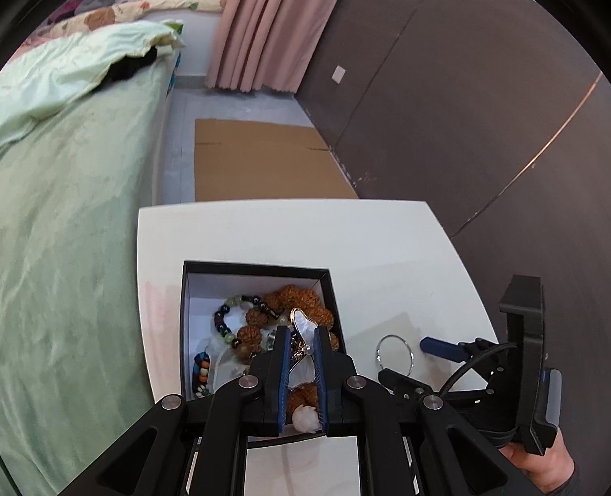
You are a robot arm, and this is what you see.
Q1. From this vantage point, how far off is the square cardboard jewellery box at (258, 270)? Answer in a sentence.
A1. The square cardboard jewellery box at (258, 270) is at a depth of 17 centimetres.

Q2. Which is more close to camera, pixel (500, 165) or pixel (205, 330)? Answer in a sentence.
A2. Of pixel (205, 330) and pixel (500, 165), the one nearer the lens is pixel (205, 330).

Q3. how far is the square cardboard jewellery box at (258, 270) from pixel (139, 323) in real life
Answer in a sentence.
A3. distance from pixel (139, 323) to the square cardboard jewellery box at (258, 270) is roughly 12 centimetres

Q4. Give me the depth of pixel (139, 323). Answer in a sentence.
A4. Measured from the camera, pixel (139, 323) is 17 centimetres away.

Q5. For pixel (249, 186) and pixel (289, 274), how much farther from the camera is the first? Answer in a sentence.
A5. The distance from the camera to pixel (249, 186) exceeds that to pixel (289, 274) by 73 centimetres.

